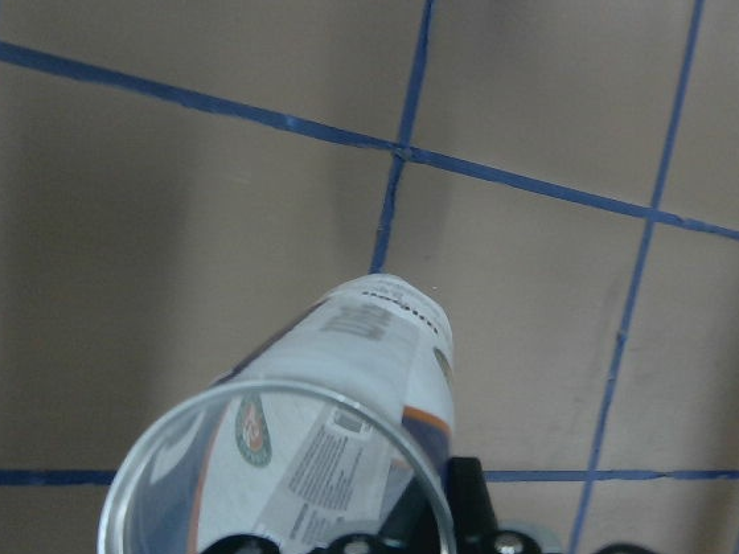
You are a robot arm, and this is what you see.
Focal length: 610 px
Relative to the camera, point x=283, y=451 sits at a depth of 8 inches.
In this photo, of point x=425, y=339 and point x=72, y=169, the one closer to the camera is point x=425, y=339.
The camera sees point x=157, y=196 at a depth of 15 inches.
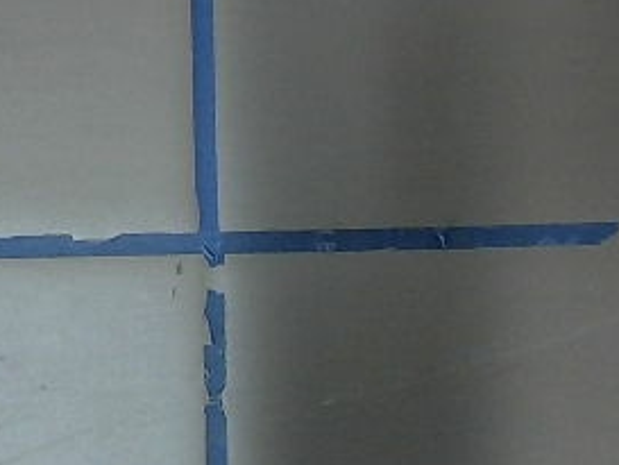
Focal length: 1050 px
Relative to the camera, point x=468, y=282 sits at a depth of 19 inches.
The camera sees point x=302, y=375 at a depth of 19 inches.
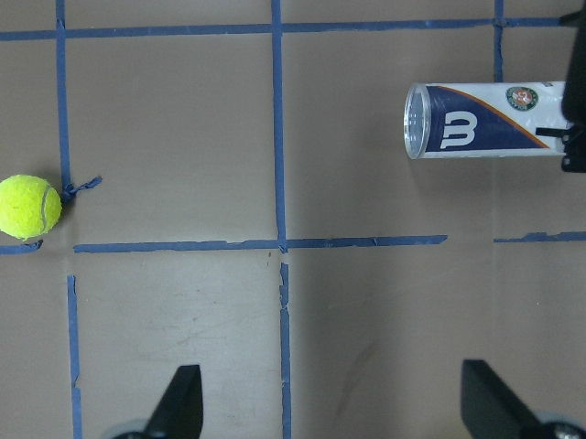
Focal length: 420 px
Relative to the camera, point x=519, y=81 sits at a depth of 19 inches.
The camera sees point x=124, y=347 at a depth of 19 inches.
